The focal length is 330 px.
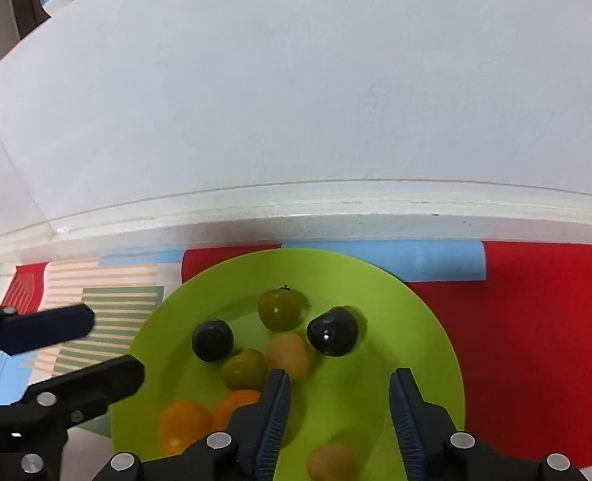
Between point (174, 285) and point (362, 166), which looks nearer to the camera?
point (362, 166)

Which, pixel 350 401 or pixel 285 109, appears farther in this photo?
pixel 285 109

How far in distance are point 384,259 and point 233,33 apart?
184 mm

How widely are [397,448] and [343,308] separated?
8.7cm

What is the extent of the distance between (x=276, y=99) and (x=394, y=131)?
7.8 cm

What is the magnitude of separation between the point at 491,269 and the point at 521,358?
71 mm

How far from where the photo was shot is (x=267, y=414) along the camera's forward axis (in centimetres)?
8.5

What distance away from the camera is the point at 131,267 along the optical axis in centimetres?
27.8

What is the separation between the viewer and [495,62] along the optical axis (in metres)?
0.152

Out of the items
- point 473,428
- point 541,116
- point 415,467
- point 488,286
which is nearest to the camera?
point 415,467

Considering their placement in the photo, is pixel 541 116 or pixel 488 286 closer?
pixel 541 116

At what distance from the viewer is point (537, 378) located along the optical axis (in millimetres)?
156

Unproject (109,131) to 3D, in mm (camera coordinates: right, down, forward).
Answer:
(-146, -88, 220)

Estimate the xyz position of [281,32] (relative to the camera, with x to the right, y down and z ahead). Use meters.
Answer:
(-0.012, -0.121, 0.165)

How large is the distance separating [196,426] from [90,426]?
111 millimetres

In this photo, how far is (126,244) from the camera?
0.282 meters

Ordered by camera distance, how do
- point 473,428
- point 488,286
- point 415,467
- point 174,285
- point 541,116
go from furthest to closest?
point 174,285 > point 488,286 > point 541,116 > point 473,428 > point 415,467

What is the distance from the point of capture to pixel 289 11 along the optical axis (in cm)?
15.6

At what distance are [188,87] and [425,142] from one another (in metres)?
0.159

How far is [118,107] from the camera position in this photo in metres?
0.205

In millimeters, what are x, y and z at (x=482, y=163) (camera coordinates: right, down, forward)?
(128, -58, 203)

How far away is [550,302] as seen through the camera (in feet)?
0.615

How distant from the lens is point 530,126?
6.86 inches
